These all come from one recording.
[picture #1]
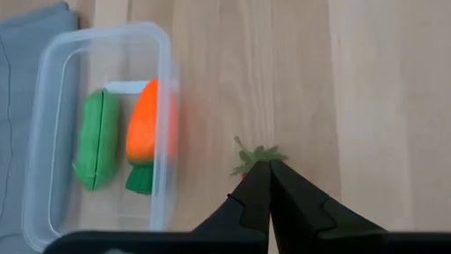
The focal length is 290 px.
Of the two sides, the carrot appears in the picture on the left.
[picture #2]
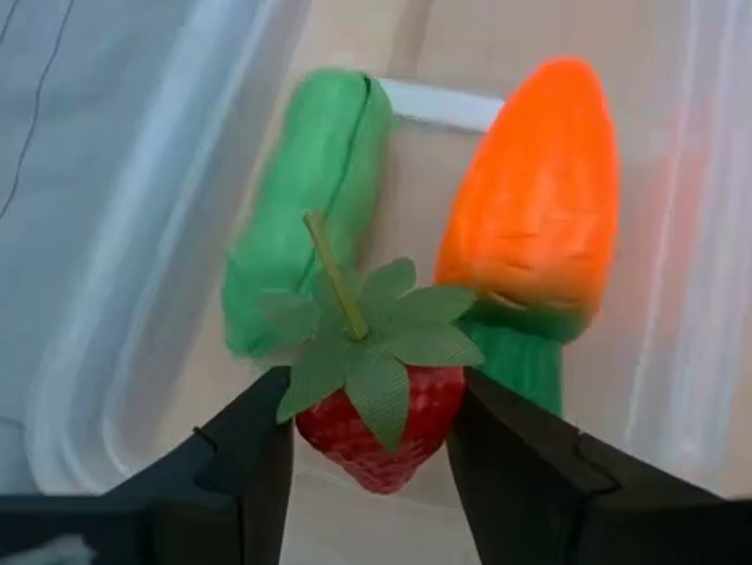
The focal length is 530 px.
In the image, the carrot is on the right.
